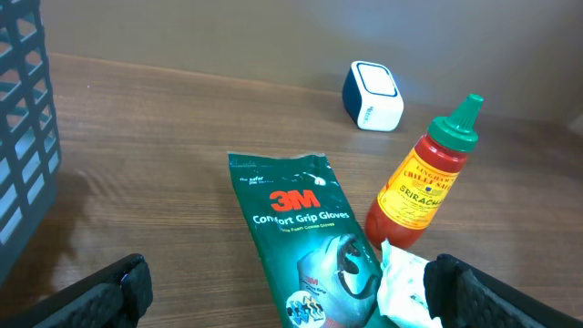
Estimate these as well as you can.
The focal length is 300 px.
[INFO] camera-to-bottle at (405, 205) distance (meters): 0.300
[INFO] TCP to the packet at (316, 255) along tool axis (meters): 0.144
[INFO] sideways move to the packet at (316, 255) (meters; count right as positive): 0.024
[INFO] end effector lateral offset to the bottle at (405, 205) (meters; use signs: + is right): 0.116
